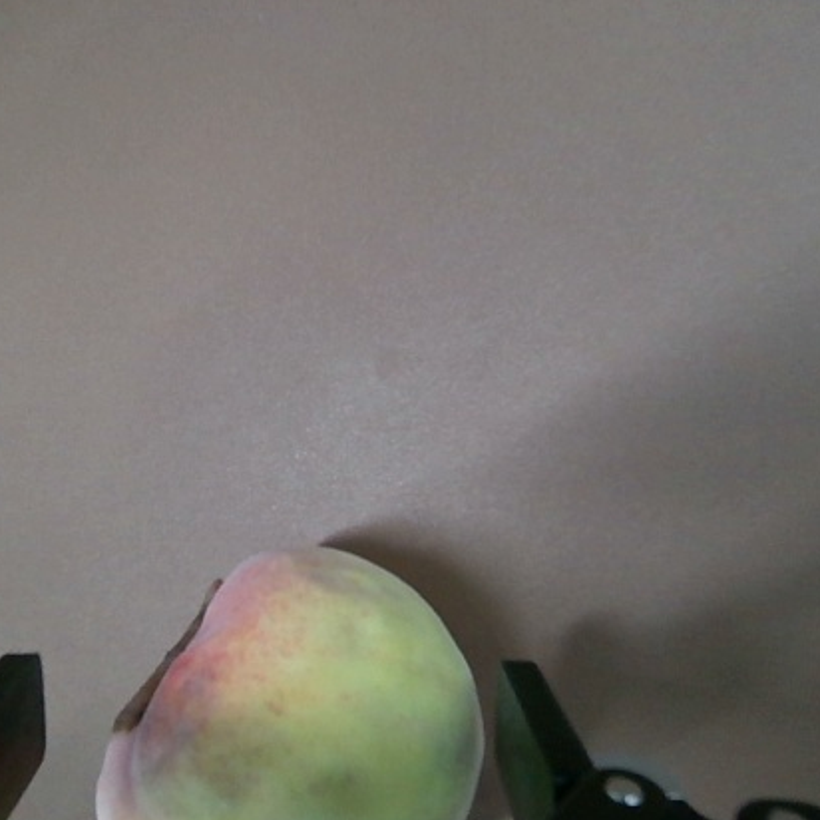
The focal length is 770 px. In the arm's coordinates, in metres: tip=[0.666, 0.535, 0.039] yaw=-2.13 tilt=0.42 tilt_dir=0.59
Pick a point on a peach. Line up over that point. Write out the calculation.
Peach: pixel (303, 735)
Where the gripper would land: (276, 675)
Offset right in the picture ≈ 0.017 m
Offset up in the picture ≈ -0.001 m
Picture right, in the arm's axes = (cos(yaw), sin(yaw)) = (cos(-2.13), sin(-2.13)) = (-0.531, -0.848)
Picture up, in the arm's axes = (-sin(yaw), cos(yaw)) = (0.848, -0.531)
Move = offset right × picture right + offset up × picture up = 0.017 × (-0.531, -0.848) + (-0.001) × (0.848, -0.531) = (-0.010, -0.014) m
Target = tip + move = (0.666, 0.535) + (-0.010, -0.014) = (0.656, 0.521) m
Length of the move = √((-0.010)² + (-0.014)²) = 0.017 m
Lined up to begin with (within 0.02 m)? 0.017 < 0.02, so yes
